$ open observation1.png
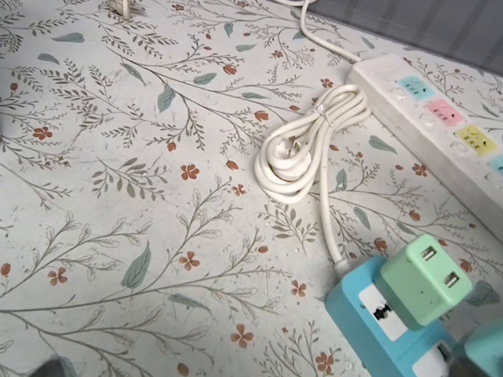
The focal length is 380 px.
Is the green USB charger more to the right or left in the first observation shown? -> right
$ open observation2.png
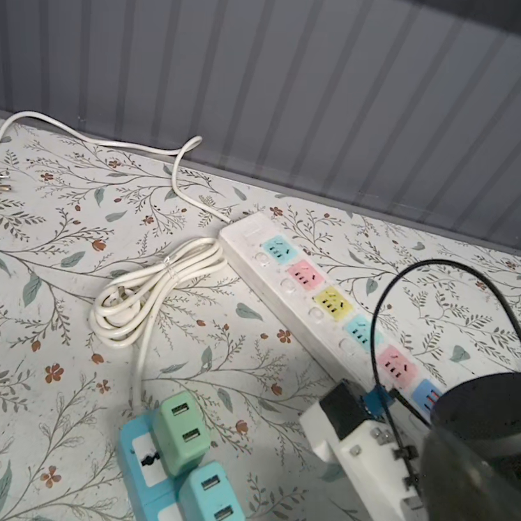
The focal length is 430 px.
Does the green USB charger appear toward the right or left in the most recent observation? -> left
